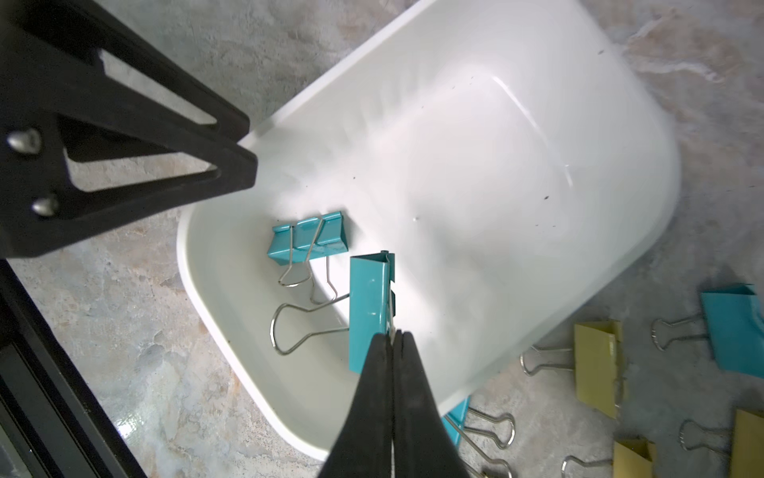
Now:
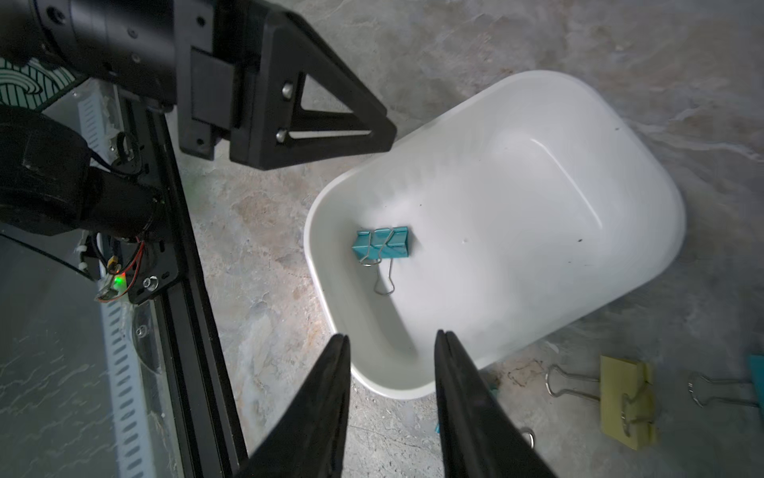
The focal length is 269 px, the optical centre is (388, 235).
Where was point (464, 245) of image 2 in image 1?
[417, 223]
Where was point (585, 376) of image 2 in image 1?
[560, 347]
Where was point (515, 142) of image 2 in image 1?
[464, 77]
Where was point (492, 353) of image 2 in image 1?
[476, 380]
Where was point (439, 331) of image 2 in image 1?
on the gripper
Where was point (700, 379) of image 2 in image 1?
[661, 325]
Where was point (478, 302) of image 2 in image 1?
[442, 291]
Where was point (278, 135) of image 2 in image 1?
moved
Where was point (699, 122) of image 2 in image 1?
[655, 36]
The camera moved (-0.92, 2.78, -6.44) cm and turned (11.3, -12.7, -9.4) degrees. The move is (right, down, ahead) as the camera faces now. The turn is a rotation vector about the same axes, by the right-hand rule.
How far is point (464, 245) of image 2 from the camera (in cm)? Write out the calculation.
In image 1: (417, 223)
Lens distortion: small
Corrected for the turn = (417, 223) rotated by (-11.3, 12.7, 9.4) degrees = (478, 288)
Disparity in y = 288 − 245 = 43 px
Pixels from centre = 288 − 235 = 53 px
Depth = (focal length × move down − pixels from centre × move ahead) / disparity = (269 × 2.78 − 53 × (-6.44)) / 43 = (747.82 − (-341.32)) / 43 = 1089.14 / 43 = 25.3 cm
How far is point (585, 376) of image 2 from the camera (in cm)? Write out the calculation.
In image 1: (560, 347)
Lens distortion: small, but non-square pixels can throw off triangulation
Depth by eye ≈ 20.5 cm
